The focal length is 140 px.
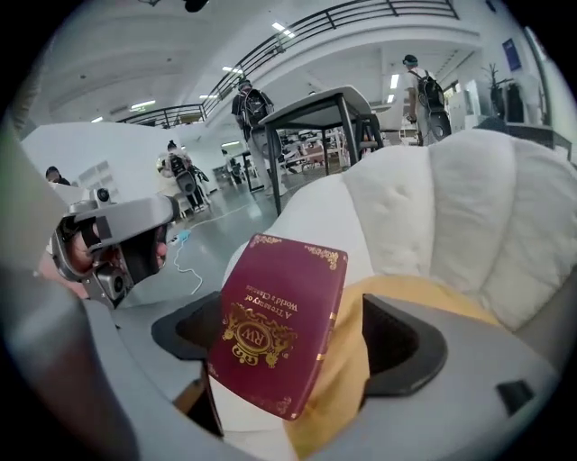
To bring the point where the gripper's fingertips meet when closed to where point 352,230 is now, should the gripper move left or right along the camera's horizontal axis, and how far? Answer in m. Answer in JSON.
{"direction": "right", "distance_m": 0.143}

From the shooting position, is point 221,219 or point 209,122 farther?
point 209,122

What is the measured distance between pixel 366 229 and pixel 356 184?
11.5 centimetres

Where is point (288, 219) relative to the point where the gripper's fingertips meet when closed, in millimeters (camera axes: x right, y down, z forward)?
(3, -76, 219)

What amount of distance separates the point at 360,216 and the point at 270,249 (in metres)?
0.212

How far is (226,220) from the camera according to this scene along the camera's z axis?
5.292 ft

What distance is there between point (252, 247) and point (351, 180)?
284 mm

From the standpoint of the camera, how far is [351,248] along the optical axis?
261 mm

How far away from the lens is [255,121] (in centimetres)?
127.6

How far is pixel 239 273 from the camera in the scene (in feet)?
0.602

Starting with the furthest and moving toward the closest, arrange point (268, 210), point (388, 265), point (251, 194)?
point (251, 194) > point (268, 210) > point (388, 265)

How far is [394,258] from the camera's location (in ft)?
0.759

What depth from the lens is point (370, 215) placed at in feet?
0.883

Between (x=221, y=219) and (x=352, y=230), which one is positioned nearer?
(x=352, y=230)

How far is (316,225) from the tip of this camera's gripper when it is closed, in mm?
208

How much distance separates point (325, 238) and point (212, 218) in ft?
6.519

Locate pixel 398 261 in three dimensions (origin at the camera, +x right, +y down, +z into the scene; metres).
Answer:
(0.218, 0.066, 0.227)

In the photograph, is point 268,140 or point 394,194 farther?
point 268,140

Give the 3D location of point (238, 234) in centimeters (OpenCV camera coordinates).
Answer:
(-46.2, 5.1, 118.2)

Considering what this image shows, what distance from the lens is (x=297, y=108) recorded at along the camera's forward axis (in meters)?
0.618

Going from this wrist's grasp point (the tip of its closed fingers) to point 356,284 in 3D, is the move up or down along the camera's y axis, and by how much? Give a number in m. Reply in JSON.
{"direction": "down", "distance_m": 0.051}

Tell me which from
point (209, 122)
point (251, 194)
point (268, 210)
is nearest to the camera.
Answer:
point (268, 210)

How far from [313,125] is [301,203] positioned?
1.291 meters

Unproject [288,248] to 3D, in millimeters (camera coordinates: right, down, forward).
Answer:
(-2, 28, 195)

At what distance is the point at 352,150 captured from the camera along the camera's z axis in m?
0.589

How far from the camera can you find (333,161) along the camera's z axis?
3.013 metres

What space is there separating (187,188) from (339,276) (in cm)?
291.8
